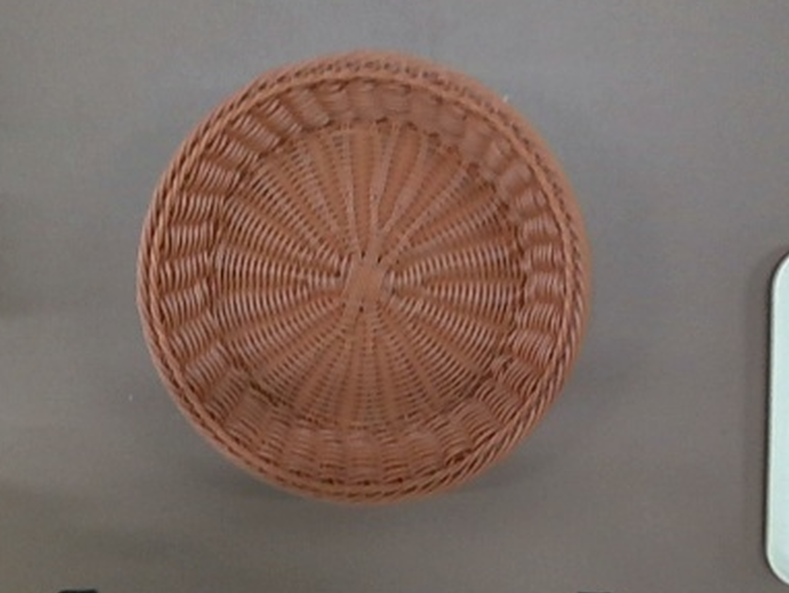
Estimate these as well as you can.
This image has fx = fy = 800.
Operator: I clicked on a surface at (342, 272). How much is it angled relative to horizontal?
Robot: about 2 deg
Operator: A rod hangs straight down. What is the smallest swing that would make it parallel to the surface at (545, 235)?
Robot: about 29 deg
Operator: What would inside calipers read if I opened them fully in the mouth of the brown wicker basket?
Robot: about 274 mm
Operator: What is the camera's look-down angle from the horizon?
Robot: about 83 deg
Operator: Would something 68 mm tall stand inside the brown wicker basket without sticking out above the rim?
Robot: no
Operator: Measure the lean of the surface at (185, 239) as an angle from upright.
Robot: about 33 deg
